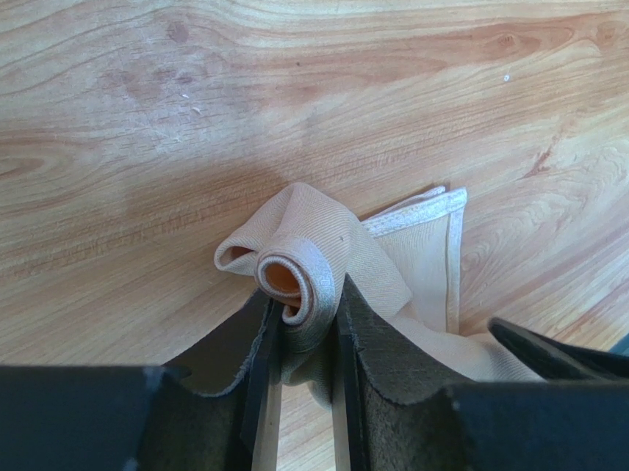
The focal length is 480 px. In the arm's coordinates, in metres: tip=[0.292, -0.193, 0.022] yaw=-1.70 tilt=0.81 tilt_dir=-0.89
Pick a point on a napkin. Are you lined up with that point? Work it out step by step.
Napkin: pixel (308, 272)
Where the gripper would land if lowered straight down: (281, 265)
Error right in the image ≈ -0.020 m (measured parallel to the ground, though from here the point appears right of the landing spot)
Error up in the image ≈ 0.019 m
Image right, in the arm's axes = (cos(yaw), sin(yaw)) = (cos(-1.70), sin(-1.70)) = (-0.129, -0.992)
Image up, in the arm's axes = (-sin(yaw), cos(yaw)) = (0.992, -0.129)
Move = error right × image right + error up × image up = -0.020 × (-0.129, -0.992) + 0.019 × (0.992, -0.129) = (0.021, 0.017) m
New position = tip + move = (0.292, -0.193) + (0.021, 0.017) = (0.313, -0.176) m
Length of the move = √(0.021² + 0.017²) = 0.027 m
Lined up (within 0.02 m)? 0.027 ≥ 0.02, so no
